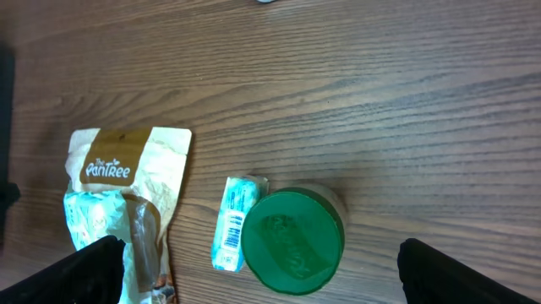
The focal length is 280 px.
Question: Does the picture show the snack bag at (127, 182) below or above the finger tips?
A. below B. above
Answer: B.

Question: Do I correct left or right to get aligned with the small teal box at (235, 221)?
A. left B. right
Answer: A.

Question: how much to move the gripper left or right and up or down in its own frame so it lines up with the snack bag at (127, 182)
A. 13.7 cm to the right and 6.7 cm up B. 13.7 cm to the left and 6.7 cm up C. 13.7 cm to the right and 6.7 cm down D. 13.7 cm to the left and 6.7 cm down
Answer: D.

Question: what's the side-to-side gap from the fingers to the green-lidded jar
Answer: 1.4 cm to the right

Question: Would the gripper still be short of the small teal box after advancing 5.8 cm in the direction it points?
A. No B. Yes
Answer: B.

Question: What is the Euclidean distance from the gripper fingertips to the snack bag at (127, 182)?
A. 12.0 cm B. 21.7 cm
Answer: B.

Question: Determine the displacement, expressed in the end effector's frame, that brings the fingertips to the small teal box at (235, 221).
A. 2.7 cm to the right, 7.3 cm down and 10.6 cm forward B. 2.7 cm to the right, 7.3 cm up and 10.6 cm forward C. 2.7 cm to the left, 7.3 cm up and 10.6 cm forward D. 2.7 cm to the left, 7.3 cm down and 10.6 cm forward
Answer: D.

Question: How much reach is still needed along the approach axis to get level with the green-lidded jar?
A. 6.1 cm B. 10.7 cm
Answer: A.

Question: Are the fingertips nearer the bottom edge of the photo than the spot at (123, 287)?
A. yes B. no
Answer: B.

